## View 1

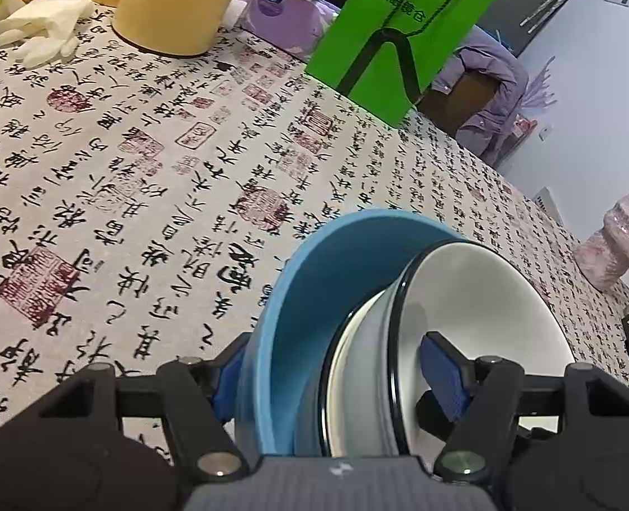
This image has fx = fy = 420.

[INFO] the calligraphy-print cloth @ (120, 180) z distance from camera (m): 0.301
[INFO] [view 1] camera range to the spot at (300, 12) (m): 0.573
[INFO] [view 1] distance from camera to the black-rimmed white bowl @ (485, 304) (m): 0.157
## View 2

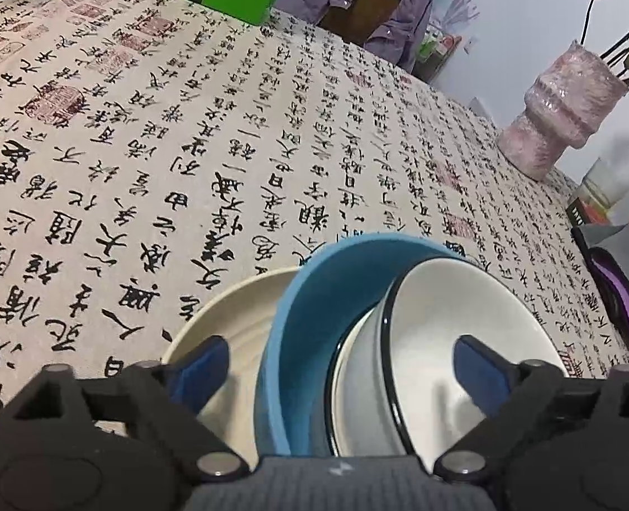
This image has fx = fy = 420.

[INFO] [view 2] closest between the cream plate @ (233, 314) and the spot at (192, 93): cream plate @ (233, 314)
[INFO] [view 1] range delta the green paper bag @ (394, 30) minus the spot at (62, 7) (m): 0.196
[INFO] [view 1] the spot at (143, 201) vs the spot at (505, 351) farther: spot at (143, 201)
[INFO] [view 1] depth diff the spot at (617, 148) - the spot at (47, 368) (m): 1.069
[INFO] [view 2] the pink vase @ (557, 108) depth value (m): 0.559
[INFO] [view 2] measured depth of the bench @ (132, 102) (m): 0.307
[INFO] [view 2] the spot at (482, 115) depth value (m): 1.475
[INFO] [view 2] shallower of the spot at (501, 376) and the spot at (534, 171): spot at (501, 376)
